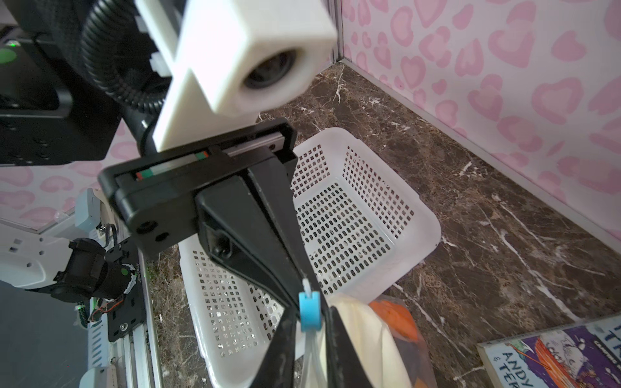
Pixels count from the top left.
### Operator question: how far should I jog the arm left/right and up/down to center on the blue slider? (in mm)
Right by 1mm, up by 3mm

